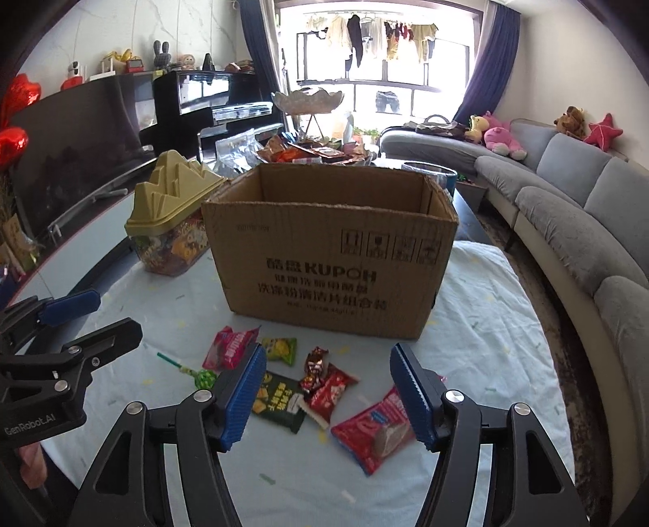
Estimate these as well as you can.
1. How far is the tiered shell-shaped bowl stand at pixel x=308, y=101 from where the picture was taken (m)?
Approximately 0.489 m.
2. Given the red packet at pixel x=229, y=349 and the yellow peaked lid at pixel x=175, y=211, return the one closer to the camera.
The red packet.
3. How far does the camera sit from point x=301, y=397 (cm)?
Approximately 20.8 cm.
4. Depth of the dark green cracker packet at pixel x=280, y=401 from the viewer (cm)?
Approximately 20.4 cm.
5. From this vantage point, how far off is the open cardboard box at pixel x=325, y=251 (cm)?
Approximately 21.0 cm.
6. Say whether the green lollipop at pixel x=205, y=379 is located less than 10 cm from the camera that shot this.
Nope.
